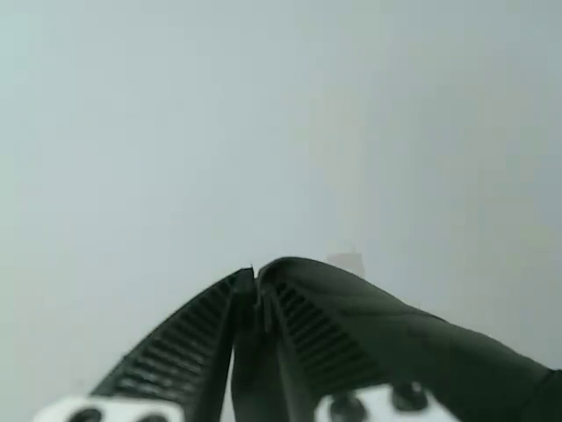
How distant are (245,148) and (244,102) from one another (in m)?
0.041

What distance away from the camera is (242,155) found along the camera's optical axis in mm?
351

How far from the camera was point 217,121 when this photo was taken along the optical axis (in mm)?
352

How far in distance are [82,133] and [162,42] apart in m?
0.107

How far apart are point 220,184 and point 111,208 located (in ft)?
0.316

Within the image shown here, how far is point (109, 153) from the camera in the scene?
346 mm

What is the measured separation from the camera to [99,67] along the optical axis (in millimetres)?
349

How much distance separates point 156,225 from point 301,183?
13.2 centimetres

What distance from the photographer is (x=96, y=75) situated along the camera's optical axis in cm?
34.9

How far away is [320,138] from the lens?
1.160ft

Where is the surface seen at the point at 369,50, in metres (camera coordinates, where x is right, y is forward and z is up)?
(0.081, 0.359, 0.146)

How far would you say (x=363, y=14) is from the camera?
14.20 inches

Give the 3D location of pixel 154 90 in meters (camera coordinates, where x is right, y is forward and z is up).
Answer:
(-0.111, 0.351, 0.107)

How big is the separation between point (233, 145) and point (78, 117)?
0.445ft

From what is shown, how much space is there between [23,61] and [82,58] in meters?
0.050

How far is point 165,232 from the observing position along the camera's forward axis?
34.4 cm

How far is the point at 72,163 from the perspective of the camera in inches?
13.54

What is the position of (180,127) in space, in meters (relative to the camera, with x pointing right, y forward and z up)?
(-0.087, 0.350, 0.075)
